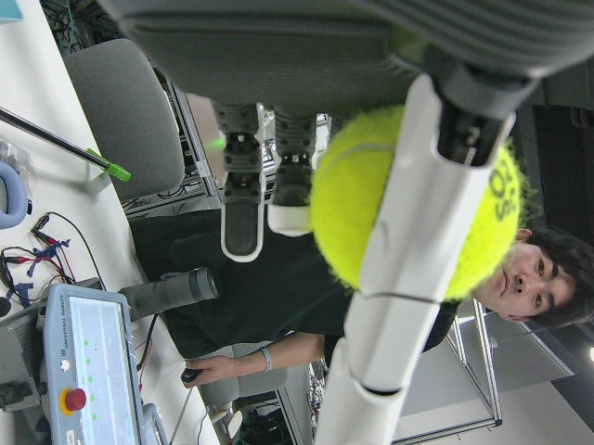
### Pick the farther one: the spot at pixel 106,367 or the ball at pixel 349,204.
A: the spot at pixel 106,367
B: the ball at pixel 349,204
A

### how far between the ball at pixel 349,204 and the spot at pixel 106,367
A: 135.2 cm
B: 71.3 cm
B

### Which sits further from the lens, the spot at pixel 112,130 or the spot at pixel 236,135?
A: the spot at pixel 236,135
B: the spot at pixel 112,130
B

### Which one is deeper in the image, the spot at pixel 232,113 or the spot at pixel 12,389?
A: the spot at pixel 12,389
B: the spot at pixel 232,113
A

